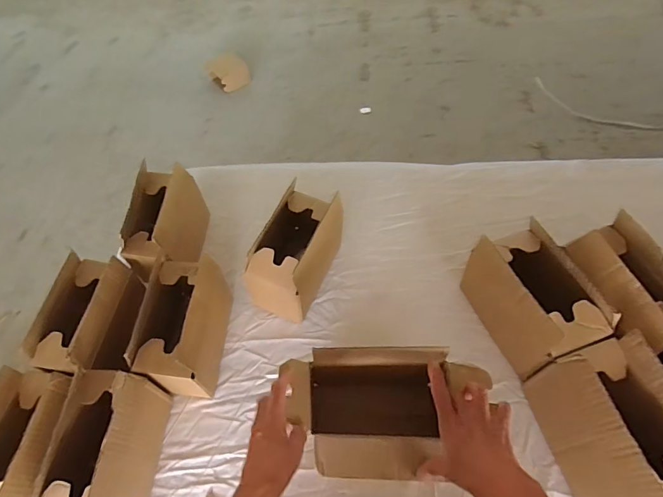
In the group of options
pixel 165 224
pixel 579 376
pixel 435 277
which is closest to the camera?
pixel 579 376

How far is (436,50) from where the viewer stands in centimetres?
256.8

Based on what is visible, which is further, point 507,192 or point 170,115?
point 170,115

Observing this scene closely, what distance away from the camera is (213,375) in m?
0.631

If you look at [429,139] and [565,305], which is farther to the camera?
[429,139]

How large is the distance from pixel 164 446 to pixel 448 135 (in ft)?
6.147

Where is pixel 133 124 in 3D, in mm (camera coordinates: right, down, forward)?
(-1033, -645, 2071)

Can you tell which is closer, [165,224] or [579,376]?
[579,376]

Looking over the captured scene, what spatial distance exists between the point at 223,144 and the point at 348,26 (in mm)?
1280

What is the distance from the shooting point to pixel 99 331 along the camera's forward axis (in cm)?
58.4

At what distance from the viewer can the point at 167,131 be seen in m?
2.000

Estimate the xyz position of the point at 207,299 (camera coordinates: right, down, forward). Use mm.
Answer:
(-186, 76, 603)

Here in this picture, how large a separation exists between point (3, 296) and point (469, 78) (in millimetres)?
2360

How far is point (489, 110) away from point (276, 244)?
1906 mm

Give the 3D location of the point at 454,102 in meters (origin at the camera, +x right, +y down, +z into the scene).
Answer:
(0.631, -0.758, 2.213)

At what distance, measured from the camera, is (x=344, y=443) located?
1.645 feet

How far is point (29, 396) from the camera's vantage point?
55.3 centimetres

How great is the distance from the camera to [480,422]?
0.462 m

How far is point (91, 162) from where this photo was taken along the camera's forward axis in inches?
73.66

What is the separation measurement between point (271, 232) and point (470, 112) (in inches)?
73.12

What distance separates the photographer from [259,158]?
1.826m

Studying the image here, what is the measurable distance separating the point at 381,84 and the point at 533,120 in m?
0.774

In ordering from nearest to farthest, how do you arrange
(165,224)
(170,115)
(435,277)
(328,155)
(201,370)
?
(201,370) < (165,224) < (435,277) < (328,155) < (170,115)
